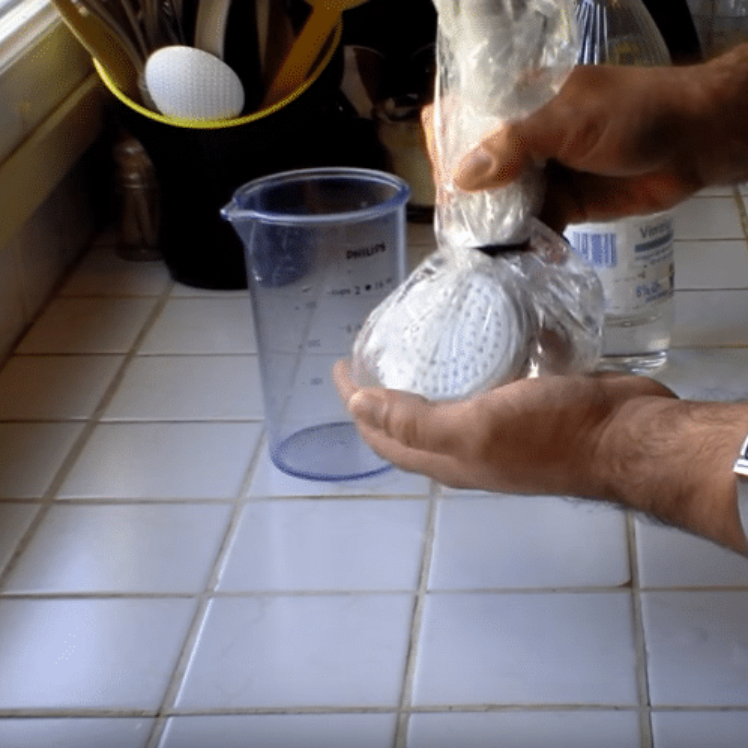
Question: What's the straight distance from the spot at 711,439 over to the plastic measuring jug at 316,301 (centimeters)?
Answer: 30.3

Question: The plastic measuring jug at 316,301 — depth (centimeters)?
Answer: 99.0

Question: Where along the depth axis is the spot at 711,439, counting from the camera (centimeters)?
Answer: 75.4

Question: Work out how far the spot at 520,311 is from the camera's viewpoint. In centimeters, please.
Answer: 82.4

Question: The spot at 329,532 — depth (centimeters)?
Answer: 91.1

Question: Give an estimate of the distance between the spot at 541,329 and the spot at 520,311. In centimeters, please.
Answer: 1.9

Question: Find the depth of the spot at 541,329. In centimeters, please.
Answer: 83.9

